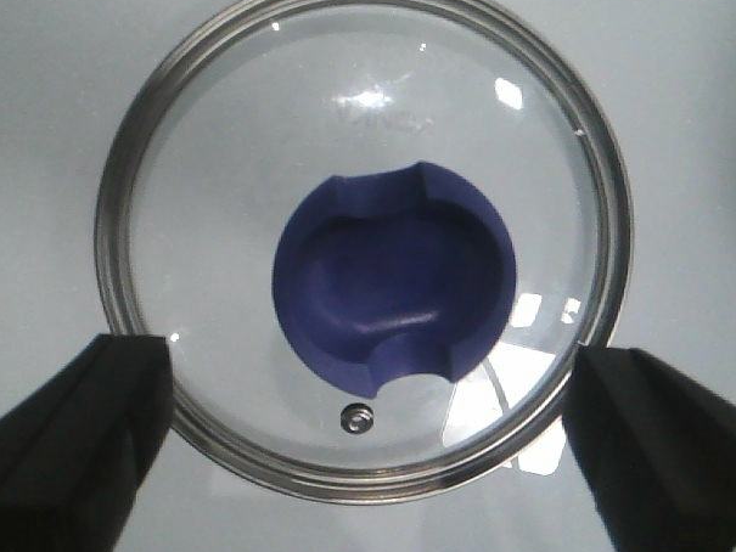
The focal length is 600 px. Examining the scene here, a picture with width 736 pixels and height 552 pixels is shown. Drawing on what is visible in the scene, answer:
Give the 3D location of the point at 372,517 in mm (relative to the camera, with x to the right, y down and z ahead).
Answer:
(2, 86, 220)

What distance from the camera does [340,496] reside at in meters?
0.209

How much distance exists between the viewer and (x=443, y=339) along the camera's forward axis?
0.154m

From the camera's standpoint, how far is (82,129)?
7.32 inches

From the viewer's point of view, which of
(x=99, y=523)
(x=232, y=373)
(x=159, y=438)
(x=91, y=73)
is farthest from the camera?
(x=232, y=373)

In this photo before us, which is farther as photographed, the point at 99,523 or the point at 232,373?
the point at 232,373

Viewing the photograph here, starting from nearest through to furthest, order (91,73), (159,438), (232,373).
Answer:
1. (159,438)
2. (91,73)
3. (232,373)

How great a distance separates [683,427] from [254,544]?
0.566 feet

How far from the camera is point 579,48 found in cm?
19.6

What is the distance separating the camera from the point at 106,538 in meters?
0.080

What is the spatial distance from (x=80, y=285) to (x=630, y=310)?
187 mm

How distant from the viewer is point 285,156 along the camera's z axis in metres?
0.193

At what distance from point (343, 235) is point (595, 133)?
10.2 cm

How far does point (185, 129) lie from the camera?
0.189m

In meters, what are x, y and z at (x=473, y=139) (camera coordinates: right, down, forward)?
(0.035, -0.046, 0.198)

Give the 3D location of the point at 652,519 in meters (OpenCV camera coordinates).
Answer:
(0.036, 0.031, 0.078)

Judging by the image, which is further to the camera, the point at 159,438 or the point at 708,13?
the point at 708,13

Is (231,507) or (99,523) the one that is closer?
(99,523)

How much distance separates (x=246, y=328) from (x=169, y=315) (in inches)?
0.99

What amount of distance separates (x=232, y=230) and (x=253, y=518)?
0.333 ft

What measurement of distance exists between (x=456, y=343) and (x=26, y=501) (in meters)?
0.104

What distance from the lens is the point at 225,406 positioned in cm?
20.5

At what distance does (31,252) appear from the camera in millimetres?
191
